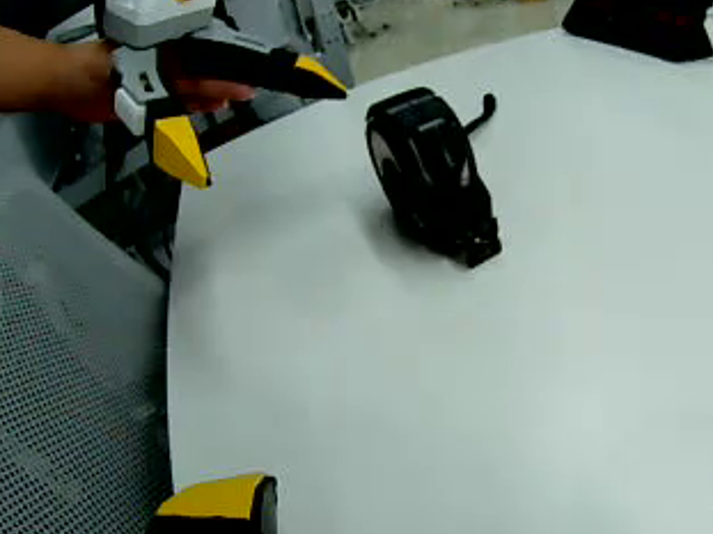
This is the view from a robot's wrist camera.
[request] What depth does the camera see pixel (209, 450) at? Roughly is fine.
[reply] 231 millimeters
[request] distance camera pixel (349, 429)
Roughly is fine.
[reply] 215 millimeters
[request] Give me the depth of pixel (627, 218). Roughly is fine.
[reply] 255 millimeters
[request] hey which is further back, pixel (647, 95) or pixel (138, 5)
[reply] Pixel (647, 95)
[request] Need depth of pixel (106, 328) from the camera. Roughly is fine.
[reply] 289 millimeters
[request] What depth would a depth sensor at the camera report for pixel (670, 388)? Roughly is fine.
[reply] 168 millimeters
